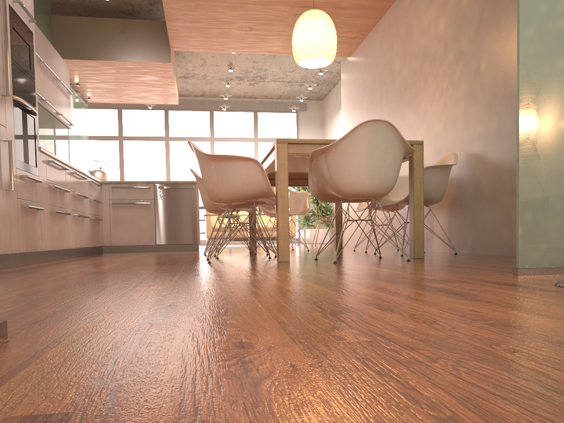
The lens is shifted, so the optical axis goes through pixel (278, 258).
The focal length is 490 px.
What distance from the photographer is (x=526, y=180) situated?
74.8 inches

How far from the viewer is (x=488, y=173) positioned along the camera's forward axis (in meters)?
3.79

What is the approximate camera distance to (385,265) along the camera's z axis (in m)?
2.67

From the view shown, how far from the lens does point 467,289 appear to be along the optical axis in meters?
1.48

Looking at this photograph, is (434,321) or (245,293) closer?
(434,321)

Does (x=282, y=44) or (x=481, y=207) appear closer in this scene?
(x=481, y=207)

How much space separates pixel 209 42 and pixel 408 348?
6.65 metres

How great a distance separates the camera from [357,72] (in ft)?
22.4

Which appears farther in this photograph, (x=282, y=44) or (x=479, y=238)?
(x=282, y=44)

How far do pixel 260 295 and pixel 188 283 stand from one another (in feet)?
1.68

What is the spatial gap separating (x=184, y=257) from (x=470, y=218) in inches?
97.5

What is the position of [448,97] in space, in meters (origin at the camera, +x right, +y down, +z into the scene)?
(1.53, -1.45, 4.37)

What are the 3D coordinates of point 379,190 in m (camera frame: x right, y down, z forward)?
(0.64, -0.43, 3.07)

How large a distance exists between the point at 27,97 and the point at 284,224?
6.88ft

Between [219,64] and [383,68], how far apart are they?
13.6 ft

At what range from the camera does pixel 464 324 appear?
3.01ft

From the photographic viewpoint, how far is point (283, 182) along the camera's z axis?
3.20m

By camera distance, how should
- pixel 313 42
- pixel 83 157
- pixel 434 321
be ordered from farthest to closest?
pixel 83 157 > pixel 313 42 > pixel 434 321

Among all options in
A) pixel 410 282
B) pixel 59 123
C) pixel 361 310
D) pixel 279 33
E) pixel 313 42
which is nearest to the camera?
pixel 361 310

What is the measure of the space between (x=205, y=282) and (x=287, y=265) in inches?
42.8

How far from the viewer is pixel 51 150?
6390mm

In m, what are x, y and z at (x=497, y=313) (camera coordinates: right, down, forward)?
(0.46, 0.12, 1.03)

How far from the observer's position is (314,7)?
18.3 feet
